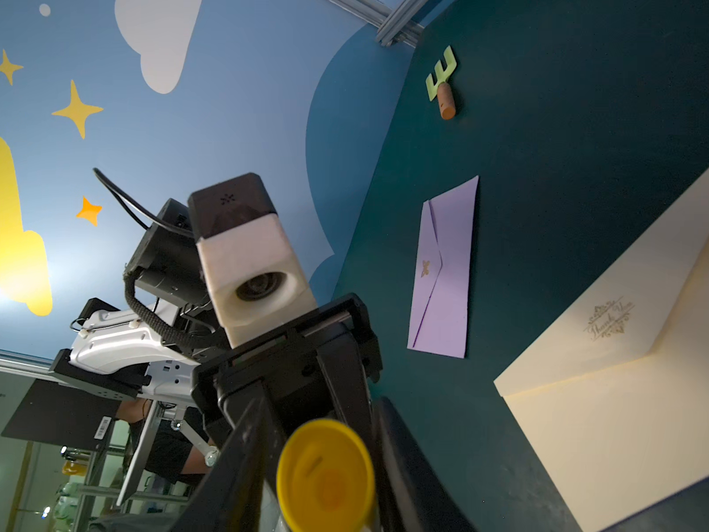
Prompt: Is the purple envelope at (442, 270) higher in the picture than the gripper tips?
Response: Yes.

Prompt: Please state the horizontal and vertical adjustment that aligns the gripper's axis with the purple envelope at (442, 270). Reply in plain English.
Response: Move 0.172 m to the right and 0.119 m down.

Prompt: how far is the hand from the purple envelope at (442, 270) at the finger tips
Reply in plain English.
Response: Distance from the fingertips to the purple envelope at (442, 270): 0.358 m.

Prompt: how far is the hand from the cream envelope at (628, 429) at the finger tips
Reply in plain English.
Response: Distance from the fingertips to the cream envelope at (628, 429): 0.235 m.

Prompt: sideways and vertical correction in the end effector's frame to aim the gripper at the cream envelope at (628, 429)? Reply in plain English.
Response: The sideways and vertical offset from the gripper's axis to the cream envelope at (628, 429) is 0.202 m to the right and 0.099 m down.

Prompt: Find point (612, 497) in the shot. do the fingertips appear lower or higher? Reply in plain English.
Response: The fingertips are higher in the shot.

